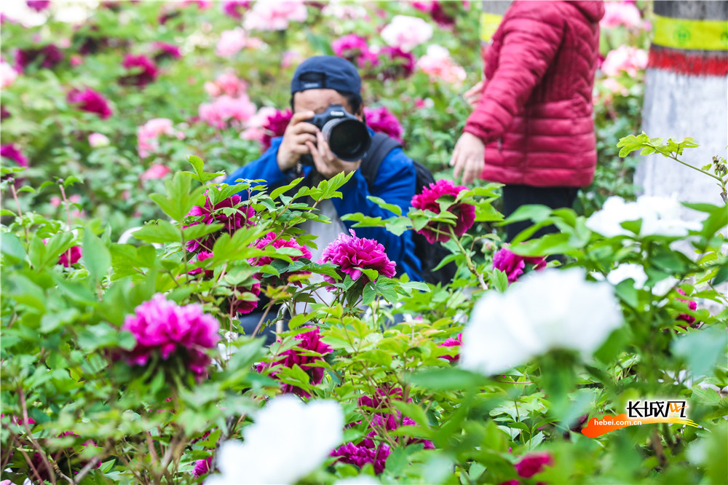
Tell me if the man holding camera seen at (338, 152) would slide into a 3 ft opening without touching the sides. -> yes
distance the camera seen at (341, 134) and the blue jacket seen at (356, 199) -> about 0.6 ft
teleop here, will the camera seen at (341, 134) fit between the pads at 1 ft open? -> yes
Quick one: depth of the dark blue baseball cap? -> about 8.5 ft
